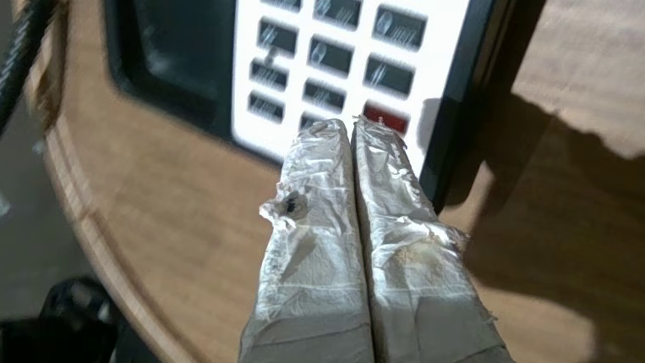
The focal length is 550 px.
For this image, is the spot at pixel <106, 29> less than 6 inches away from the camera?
No
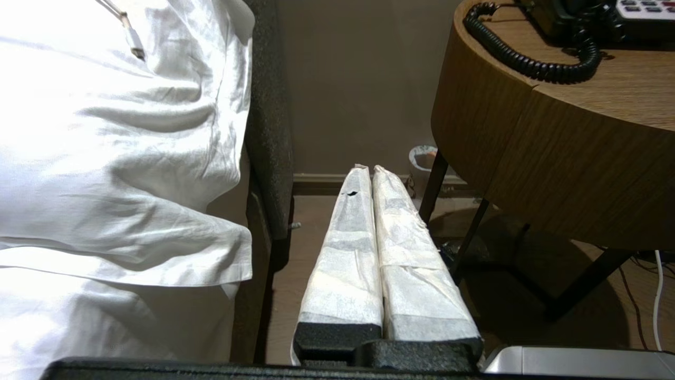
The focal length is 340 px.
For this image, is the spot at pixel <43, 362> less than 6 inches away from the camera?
No
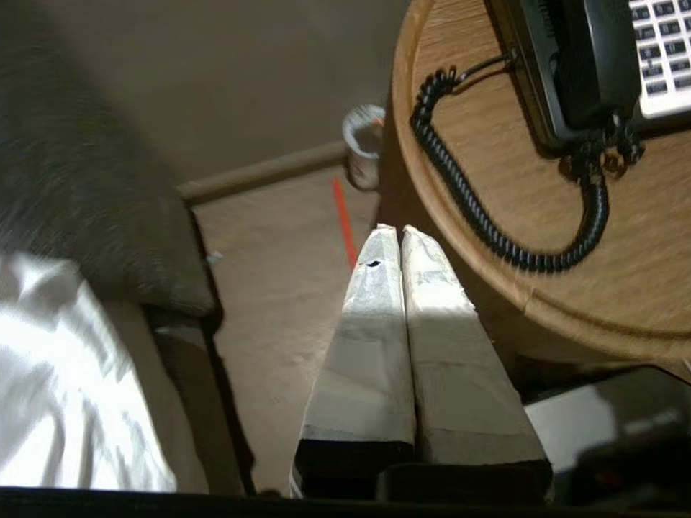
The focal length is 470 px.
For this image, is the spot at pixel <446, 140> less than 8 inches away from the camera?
No
